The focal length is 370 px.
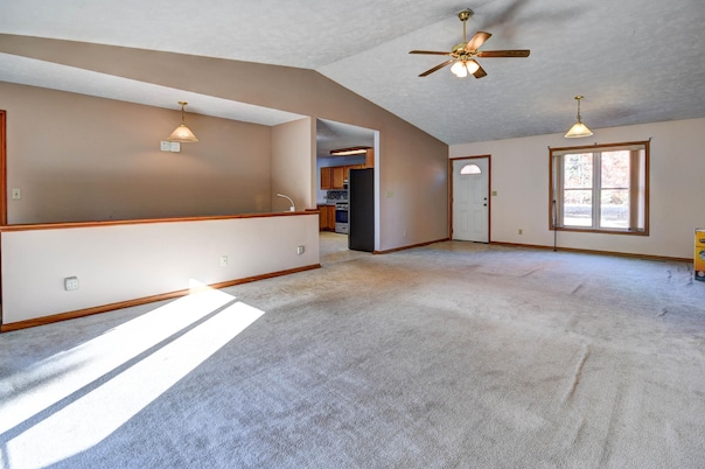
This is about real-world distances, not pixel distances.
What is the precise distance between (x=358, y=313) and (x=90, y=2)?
3.38 m

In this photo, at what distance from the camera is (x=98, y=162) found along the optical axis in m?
4.65

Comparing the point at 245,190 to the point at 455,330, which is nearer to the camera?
the point at 455,330

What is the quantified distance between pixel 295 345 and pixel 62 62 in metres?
3.42

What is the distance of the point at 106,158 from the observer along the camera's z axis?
4715 mm

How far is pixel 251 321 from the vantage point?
3.44m

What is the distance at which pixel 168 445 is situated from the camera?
173cm

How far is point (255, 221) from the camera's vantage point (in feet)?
16.8

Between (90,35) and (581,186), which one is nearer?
(90,35)

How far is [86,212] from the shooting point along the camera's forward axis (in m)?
4.63

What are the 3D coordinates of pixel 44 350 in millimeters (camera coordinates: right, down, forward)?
(-2300, 869, 2813)

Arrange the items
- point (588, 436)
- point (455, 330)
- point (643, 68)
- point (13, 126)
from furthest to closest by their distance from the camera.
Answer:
point (643, 68) > point (13, 126) > point (455, 330) > point (588, 436)

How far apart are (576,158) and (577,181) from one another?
47 centimetres

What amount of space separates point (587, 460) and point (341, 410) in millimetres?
1155

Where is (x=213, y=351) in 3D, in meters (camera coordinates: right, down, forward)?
(-1.03, 0.87, 2.76)

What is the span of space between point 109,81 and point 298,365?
3.64m

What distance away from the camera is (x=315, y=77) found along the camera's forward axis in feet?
19.0

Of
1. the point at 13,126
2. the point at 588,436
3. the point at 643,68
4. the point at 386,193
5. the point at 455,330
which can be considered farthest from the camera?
the point at 386,193

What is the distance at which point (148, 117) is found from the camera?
5010mm

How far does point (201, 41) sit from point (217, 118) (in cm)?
179

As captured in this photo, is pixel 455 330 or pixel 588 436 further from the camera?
pixel 455 330

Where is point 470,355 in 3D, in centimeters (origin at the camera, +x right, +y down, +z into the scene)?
(86, 87, 269)

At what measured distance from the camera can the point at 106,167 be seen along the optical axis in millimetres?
4722
